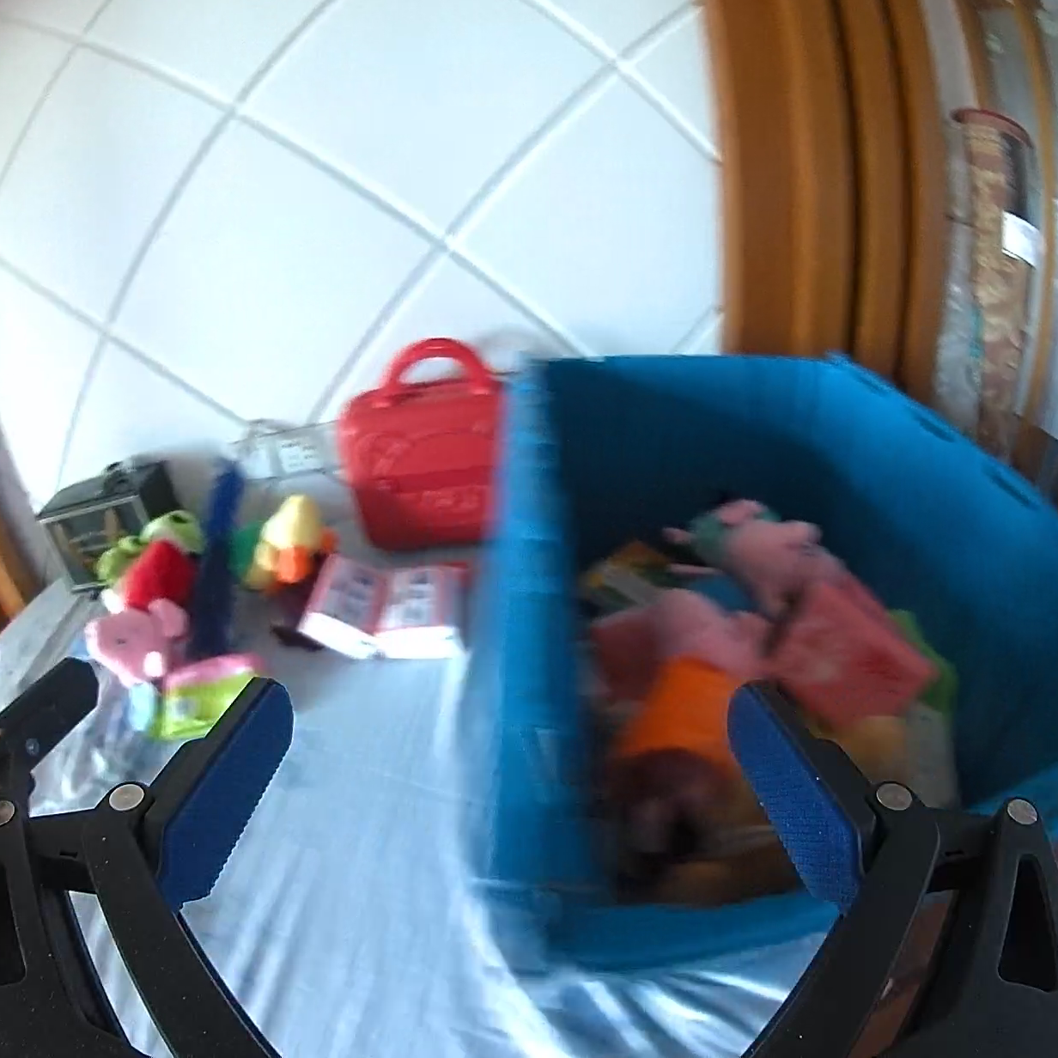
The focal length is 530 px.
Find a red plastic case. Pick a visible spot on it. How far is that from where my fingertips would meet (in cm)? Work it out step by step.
Where the fingertips would meet: pixel (515, 673), depth: about 12.9 cm
Red plastic case: pixel (418, 447), depth: about 70.0 cm
Ahead = object depth - fingertip depth = 70.0 - 12.9 = 57.1 cm
Right of the fingertips: about -12.5 cm
Down from the fingertips: about -14.3 cm
Total distance = sqrt(ahead^2 + right^2 + down^2) = sqrt(57.1^2 + (-12.5)^2 + (-14.3)^2) = 60.2 cm
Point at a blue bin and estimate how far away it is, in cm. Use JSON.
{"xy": [623, 447], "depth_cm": 62.2}
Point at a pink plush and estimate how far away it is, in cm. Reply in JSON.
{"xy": [132, 641], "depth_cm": 51.8}
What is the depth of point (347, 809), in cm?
44.2
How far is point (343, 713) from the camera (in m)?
0.546
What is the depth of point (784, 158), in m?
0.587
